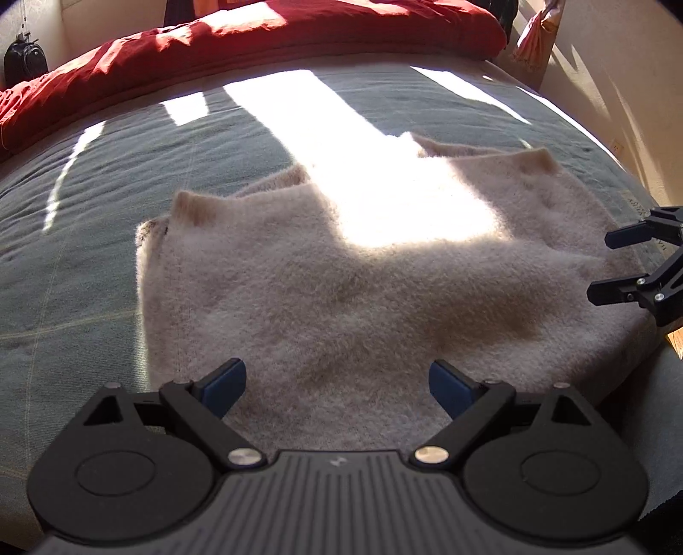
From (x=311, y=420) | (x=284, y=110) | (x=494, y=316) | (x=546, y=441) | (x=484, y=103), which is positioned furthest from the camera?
(x=484, y=103)

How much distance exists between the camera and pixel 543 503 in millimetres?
39

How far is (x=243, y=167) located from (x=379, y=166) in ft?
0.540

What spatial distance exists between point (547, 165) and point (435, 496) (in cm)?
40.8

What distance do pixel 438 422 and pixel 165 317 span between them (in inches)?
7.07

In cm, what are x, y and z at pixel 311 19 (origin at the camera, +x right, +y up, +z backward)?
(-6.6, 66.8, -57.8)

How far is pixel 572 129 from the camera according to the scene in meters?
0.528

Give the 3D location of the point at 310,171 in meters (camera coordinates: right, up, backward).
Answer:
(-0.029, 0.120, -0.312)

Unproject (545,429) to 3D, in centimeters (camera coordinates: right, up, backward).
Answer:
(5.2, -3.5, -6.1)

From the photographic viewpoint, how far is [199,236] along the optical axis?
0.759 feet

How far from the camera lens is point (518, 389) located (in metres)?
0.172

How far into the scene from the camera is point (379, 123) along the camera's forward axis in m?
0.417

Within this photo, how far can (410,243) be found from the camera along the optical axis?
228 millimetres

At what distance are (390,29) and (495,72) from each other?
1.151ft

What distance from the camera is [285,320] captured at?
0.195 metres

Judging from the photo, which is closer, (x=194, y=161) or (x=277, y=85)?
(x=194, y=161)

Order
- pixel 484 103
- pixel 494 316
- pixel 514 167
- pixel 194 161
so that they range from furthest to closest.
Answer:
pixel 484 103, pixel 194 161, pixel 514 167, pixel 494 316

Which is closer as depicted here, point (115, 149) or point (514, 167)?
point (514, 167)

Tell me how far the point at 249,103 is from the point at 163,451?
0.556 meters

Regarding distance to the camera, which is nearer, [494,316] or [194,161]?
[494,316]

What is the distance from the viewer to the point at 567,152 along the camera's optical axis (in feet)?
1.464

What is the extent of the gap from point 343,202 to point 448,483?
229 millimetres

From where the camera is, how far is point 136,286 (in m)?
0.242
